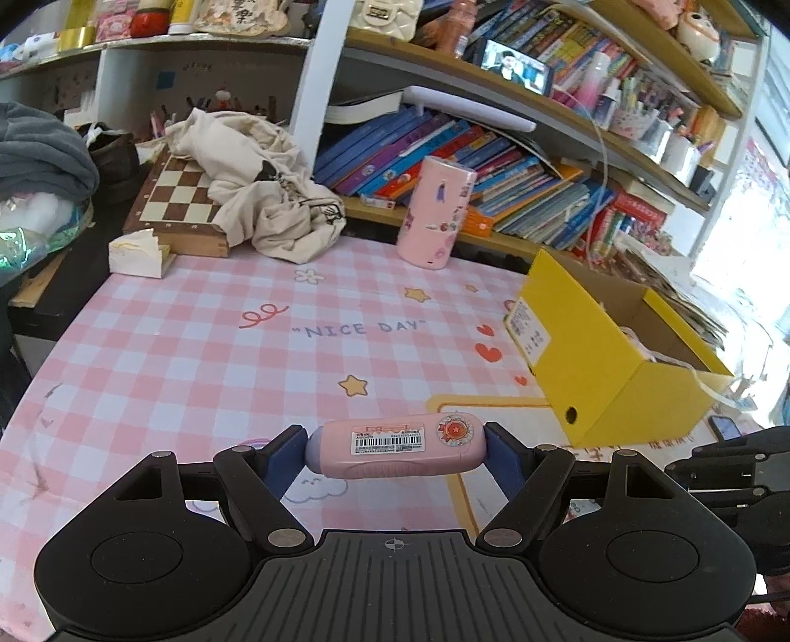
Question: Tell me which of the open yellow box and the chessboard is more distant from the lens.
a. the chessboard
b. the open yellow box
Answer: a. the chessboard

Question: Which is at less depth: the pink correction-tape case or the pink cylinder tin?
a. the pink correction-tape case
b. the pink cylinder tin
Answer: a. the pink correction-tape case

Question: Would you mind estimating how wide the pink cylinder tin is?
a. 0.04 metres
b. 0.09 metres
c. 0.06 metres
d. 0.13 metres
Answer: b. 0.09 metres

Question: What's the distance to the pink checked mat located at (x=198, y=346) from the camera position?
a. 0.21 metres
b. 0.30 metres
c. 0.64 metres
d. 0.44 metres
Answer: b. 0.30 metres

